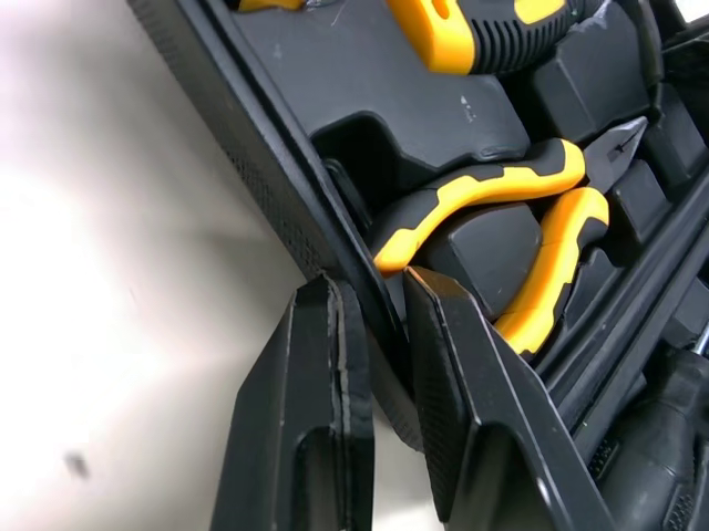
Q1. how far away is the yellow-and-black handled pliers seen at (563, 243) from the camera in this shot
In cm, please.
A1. 12.2

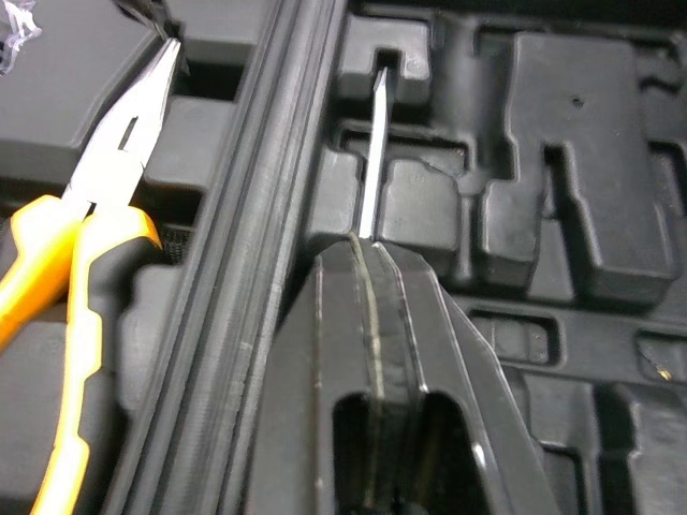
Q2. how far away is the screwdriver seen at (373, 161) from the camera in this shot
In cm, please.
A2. 11.0

